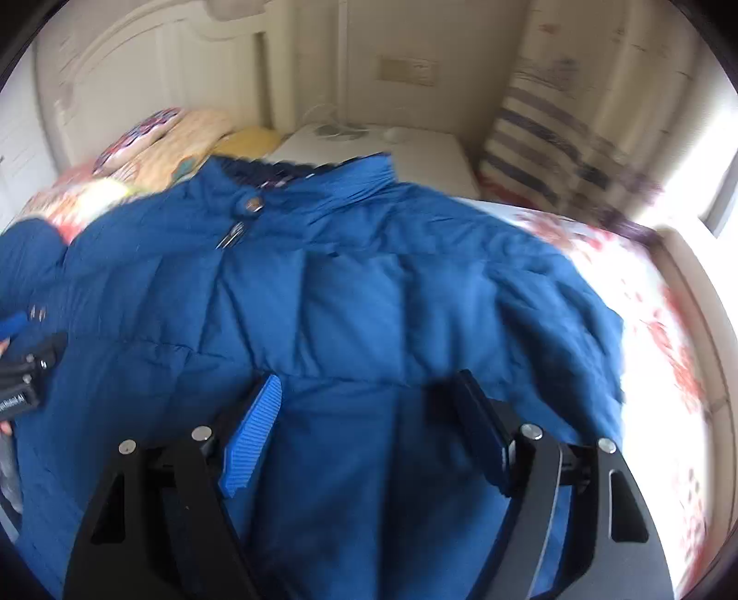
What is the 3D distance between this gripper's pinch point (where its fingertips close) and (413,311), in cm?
3.8

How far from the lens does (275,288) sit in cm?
13.6

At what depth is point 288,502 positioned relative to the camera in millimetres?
80

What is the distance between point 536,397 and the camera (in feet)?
0.341

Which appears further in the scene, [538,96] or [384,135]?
[384,135]

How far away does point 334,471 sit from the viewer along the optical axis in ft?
0.294

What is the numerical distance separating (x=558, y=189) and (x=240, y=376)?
25.49 inches

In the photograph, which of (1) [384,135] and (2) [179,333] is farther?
(1) [384,135]

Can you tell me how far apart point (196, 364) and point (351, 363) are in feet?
0.230

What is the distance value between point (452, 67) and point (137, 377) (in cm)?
97.1

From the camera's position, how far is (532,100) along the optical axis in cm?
42.3

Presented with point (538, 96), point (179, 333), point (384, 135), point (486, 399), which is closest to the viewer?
point (486, 399)

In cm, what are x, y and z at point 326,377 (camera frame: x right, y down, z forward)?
(-1.7, 3.1, 11.5)

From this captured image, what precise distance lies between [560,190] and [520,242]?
1.469 feet

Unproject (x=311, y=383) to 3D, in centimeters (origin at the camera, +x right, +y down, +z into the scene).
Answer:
(-2.4, 3.3, 11.3)

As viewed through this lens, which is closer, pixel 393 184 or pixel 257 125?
pixel 393 184

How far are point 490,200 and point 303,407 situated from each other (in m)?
0.663

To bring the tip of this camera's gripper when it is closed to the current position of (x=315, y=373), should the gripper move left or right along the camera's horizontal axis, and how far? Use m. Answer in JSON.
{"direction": "left", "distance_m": 0.023}

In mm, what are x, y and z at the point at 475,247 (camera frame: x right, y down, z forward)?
(69, -37, 174)

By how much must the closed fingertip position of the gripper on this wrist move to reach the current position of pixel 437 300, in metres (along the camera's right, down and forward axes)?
(0.032, -0.038, 0.003)

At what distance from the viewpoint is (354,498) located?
8.3 cm

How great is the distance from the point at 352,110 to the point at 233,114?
1.380 feet

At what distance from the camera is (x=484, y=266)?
0.502 feet

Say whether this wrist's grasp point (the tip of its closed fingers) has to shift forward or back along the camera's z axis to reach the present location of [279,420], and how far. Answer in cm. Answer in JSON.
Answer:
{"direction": "back", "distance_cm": 2.6}

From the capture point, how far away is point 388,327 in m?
0.125

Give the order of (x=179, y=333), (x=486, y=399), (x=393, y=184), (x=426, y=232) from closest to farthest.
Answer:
(x=486, y=399) → (x=179, y=333) → (x=426, y=232) → (x=393, y=184)

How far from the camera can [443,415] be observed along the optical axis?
0.347 ft
